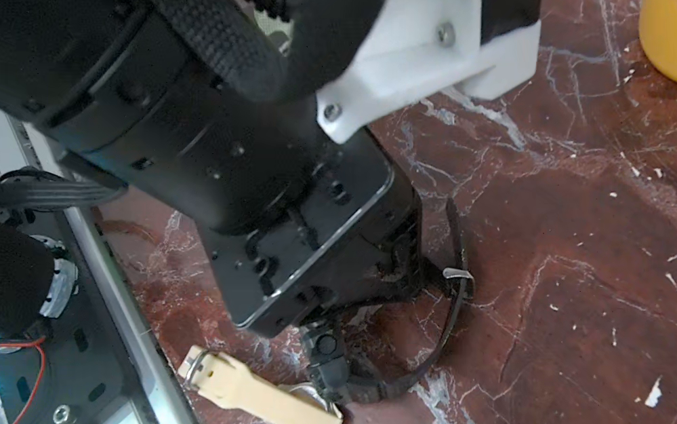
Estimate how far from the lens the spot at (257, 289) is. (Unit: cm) It's 14.4 cm away.
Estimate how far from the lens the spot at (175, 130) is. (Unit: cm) It's 12.6 cm away.
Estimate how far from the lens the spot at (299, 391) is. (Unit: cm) It's 23.2 cm away.
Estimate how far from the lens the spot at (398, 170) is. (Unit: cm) It's 13.6 cm away.
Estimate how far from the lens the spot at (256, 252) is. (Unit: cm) It's 15.7 cm away.
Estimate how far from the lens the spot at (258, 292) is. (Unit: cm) It's 14.4 cm away.
